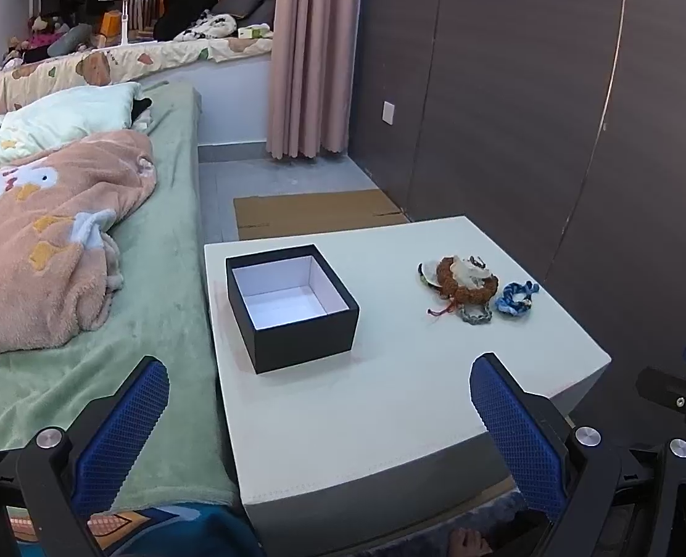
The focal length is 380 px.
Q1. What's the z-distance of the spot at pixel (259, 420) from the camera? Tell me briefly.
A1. Roughly 31.5 cm from the viewpoint.

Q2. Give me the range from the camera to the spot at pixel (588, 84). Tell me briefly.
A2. Close to 64.9 cm.

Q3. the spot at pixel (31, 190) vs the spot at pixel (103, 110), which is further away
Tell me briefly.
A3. the spot at pixel (103, 110)

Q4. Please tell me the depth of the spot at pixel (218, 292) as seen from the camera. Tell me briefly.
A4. 44.2 cm from the camera.

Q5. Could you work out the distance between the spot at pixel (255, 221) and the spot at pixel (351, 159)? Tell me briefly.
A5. About 84.6 cm apart.

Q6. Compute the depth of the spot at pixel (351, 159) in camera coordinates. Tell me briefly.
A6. The depth is 205.1 cm.

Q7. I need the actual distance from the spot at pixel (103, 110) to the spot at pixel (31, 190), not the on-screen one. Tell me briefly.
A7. Roughly 46.9 cm.

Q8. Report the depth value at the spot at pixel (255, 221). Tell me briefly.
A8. Around 144.8 cm.

